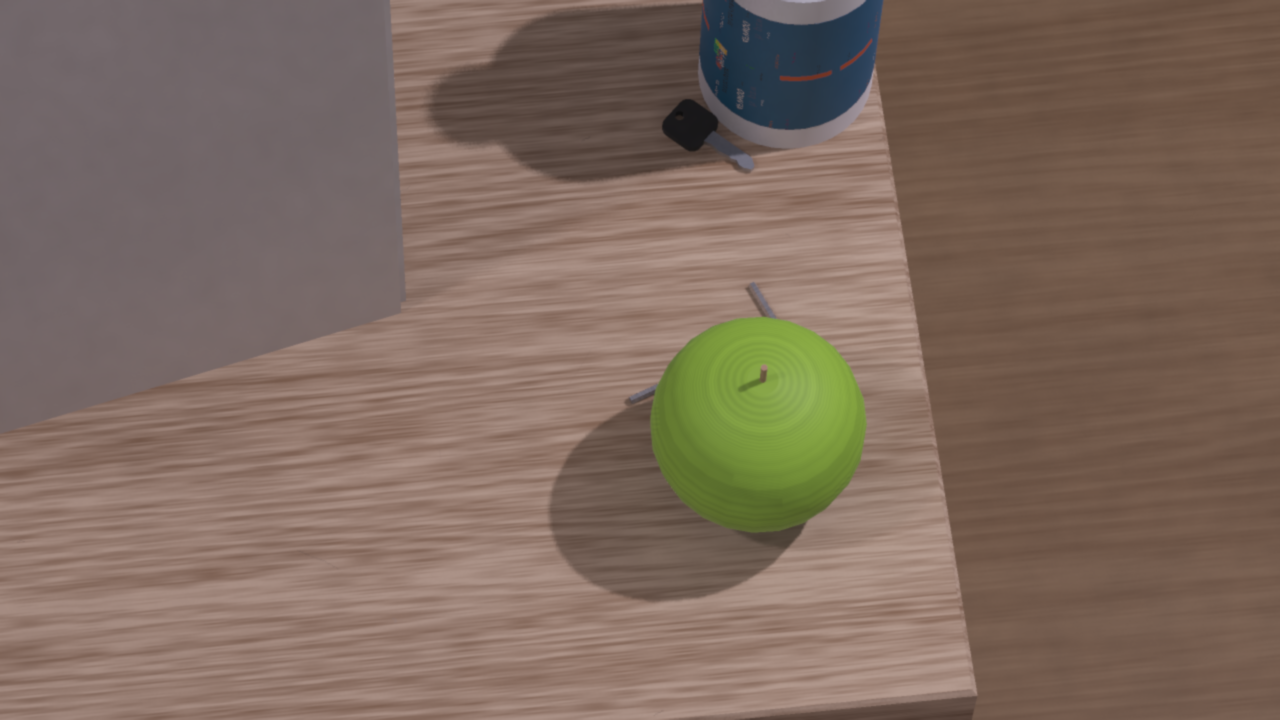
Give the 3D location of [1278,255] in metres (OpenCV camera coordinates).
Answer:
(0.374, -0.061, 2.568)

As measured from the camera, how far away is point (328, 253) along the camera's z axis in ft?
5.39

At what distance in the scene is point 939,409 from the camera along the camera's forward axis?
251.8cm

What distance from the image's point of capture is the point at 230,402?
1686mm

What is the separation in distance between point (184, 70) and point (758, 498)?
0.28m

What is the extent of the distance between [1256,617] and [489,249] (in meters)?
0.87

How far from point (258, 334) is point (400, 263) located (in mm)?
61

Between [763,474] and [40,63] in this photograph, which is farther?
[763,474]

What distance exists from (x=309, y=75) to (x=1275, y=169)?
46.34 inches

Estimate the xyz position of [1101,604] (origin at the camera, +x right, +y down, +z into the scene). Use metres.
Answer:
(0.260, 0.137, 2.465)

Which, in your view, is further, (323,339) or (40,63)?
(323,339)

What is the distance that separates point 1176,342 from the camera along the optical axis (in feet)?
8.34

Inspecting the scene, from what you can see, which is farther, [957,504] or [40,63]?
[957,504]

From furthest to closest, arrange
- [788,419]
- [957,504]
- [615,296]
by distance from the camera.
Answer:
1. [957,504]
2. [615,296]
3. [788,419]

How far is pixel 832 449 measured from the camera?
5.303ft

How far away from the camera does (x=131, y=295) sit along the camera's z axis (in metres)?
1.62

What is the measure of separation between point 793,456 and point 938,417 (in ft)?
3.00

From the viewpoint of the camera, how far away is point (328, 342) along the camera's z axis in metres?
1.70

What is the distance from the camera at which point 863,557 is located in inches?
65.44

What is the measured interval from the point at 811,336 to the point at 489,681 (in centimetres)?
17.6

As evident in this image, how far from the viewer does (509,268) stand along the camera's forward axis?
5.626 feet

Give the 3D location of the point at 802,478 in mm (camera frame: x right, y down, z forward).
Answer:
(60, 44, 1613)

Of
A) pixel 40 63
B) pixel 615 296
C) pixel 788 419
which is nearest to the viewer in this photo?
pixel 40 63
